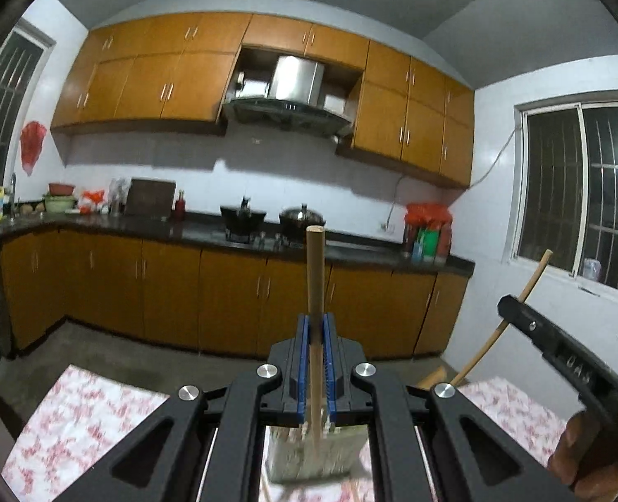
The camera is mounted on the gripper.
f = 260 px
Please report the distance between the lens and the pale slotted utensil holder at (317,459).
262 mm
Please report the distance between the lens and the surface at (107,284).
1251 mm
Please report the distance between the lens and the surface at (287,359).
86 mm
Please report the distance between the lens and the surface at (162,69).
1229 mm
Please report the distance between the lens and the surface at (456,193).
2023 mm
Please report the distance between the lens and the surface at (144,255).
1280 mm
